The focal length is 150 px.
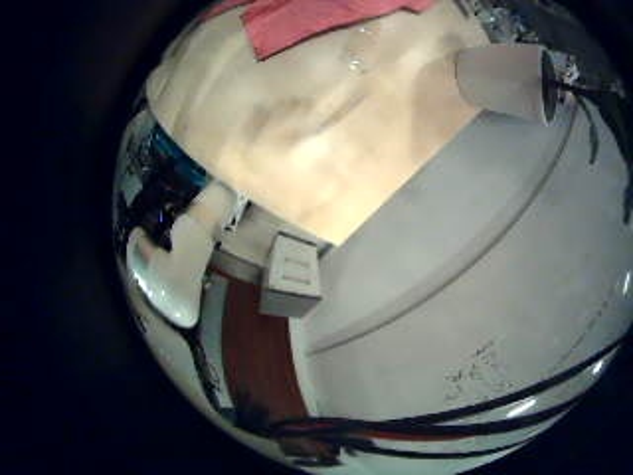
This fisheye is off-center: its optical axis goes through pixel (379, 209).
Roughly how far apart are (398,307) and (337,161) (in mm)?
747

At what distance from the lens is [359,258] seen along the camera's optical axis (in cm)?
103.7

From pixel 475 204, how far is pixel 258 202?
0.86 metres

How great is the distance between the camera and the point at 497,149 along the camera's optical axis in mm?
695

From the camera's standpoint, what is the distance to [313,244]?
4.186 feet

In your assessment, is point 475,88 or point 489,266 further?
point 489,266

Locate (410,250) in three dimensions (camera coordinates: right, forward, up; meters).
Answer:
(0.171, 0.804, -0.231)

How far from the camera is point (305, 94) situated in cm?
20.3

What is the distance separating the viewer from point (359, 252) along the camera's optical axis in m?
1.06

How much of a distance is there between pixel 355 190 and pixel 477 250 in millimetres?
590

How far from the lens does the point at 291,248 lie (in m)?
1.06

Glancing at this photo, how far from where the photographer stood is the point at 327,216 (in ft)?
1.20

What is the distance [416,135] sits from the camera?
1.058 feet

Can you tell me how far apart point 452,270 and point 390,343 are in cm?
49.1

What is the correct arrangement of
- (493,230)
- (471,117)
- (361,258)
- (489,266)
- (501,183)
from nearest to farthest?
(471,117)
(489,266)
(493,230)
(501,183)
(361,258)

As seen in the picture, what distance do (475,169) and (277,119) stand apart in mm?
917

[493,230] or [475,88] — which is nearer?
[475,88]

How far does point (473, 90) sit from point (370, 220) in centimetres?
101.4

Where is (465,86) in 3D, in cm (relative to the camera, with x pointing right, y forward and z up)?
(20.2, 25.0, 28.9)

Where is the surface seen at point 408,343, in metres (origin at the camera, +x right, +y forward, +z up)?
(0.137, 0.545, -0.641)

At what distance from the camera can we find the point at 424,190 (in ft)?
3.08

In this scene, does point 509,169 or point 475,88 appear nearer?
point 475,88

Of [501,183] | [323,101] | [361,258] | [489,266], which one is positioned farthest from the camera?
[361,258]
